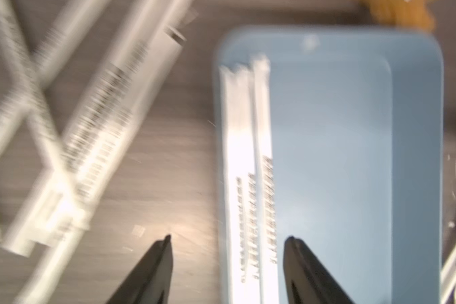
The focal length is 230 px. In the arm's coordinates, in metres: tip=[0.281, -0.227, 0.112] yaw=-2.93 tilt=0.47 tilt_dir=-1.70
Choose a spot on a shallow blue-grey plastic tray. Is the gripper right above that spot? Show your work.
Shallow blue-grey plastic tray: at (356, 81)
Spot straight below the gripper: (203, 185)
Gap right in the image ≈ 0.140 m
Gap up in the image ≈ 0.085 m
Image right, in the arm's axes = (cos(yaw), sin(yaw)) = (cos(-2.93), sin(-2.93)) = (-0.978, -0.210)
Image up, in the arm's axes = (-sin(yaw), cos(yaw)) = (0.210, -0.978)
Move = gap right · image right + gap up · image up = 0.140 · (-0.978, -0.210) + 0.085 · (0.210, -0.978) = (-0.119, -0.113) m
Goal = tip + move = (0.281, -0.227) + (-0.119, -0.113) = (0.162, -0.340) m
Length of the move = √((-0.119)² + (-0.113)²) = 0.164 m
Lined up (within 0.02 m)? 0.164 ≥ 0.02, so no
